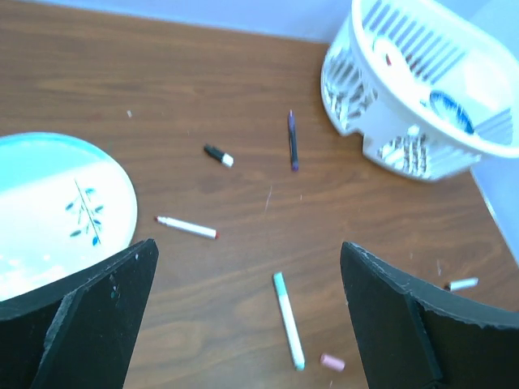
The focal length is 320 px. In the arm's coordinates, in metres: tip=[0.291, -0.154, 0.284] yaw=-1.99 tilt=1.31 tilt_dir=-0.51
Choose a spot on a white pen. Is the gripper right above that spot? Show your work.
White pen: at (294, 344)
Going straight down, the gripper lands at: (179, 311)
Gap right in the image: about 0.149 m
Gap up in the image: about -0.034 m
Image right, in the arm's axes = (cos(yaw), sin(yaw)) = (cos(-1.99), sin(-1.99)) = (-0.407, -0.913)
Image up, in the arm's axes = (-sin(yaw), cos(yaw)) = (0.913, -0.407)
Move = gap right * image right + gap up * image up = 0.149 * (-0.407, -0.913) + (-0.034) * (0.913, -0.407) = (-0.092, -0.122) m
Goal = tip + move = (0.291, -0.154) + (-0.092, -0.122) = (0.199, -0.276) m
Distance to move = sqrt((-0.092)^2 + (-0.122)^2) = 0.153 m
Lined up (within 0.02 m)? 0.153 >= 0.02, so no
